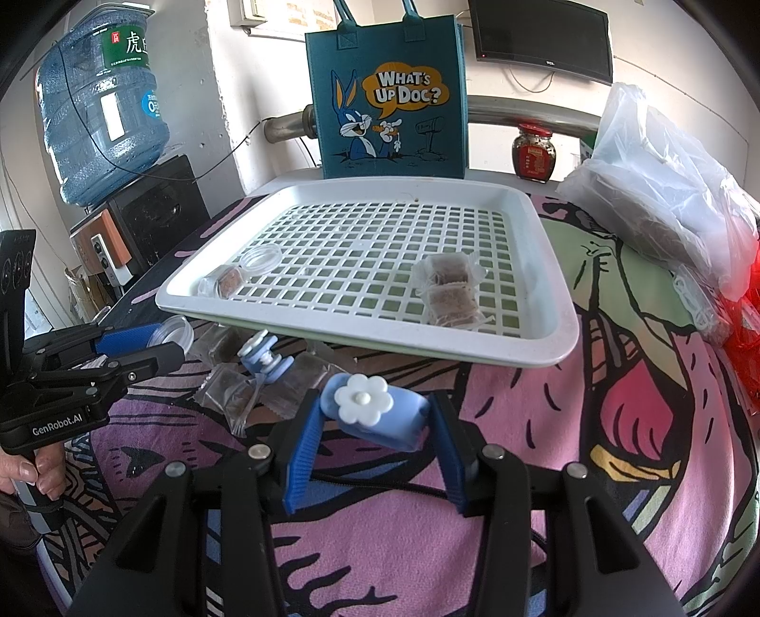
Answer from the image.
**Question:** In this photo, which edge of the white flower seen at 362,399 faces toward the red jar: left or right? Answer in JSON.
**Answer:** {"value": "right"}

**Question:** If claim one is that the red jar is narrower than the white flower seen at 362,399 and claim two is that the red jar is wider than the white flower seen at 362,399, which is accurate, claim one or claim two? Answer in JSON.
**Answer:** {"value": "claim two"}

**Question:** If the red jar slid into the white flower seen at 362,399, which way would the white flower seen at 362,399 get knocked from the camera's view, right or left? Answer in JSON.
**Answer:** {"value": "left"}

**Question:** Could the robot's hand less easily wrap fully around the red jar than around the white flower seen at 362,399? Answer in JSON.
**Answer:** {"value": "yes"}

